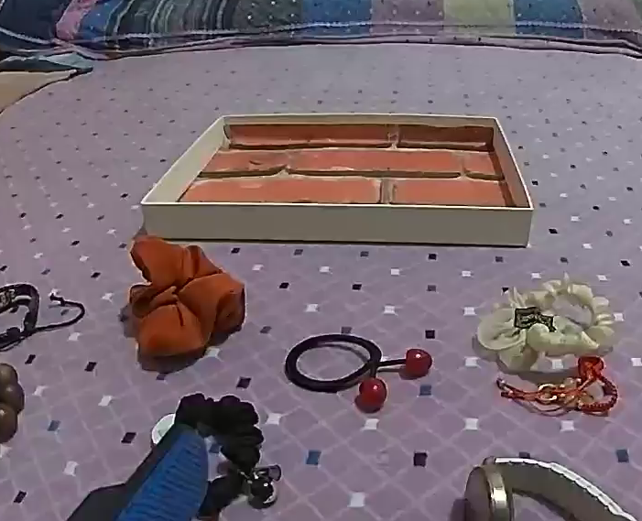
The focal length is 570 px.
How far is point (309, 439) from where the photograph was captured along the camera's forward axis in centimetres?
28.9

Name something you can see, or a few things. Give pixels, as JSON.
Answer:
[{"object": "red knotted cord", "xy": [563, 393]}]

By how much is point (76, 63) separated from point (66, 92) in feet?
0.891

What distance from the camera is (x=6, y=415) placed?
293 mm

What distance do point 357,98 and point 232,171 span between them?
11.30 inches

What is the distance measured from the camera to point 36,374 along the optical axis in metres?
0.342

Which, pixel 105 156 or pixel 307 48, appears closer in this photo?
pixel 105 156

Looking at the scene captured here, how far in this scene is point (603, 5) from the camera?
114.4 cm

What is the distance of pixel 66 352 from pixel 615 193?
522 millimetres

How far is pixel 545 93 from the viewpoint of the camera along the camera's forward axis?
0.821 meters

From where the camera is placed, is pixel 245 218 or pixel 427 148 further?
pixel 427 148

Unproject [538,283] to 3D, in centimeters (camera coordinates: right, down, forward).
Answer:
(15.8, 1.7, 39.2)

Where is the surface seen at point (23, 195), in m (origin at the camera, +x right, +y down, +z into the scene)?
(-0.358, -0.076, 0.604)

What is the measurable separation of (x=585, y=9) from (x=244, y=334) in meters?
1.200

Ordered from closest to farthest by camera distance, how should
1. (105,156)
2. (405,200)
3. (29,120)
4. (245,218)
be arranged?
(245,218) < (405,200) < (105,156) < (29,120)

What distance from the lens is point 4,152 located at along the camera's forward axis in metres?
0.762

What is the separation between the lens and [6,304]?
0.407 metres

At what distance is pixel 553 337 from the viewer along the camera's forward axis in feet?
0.982
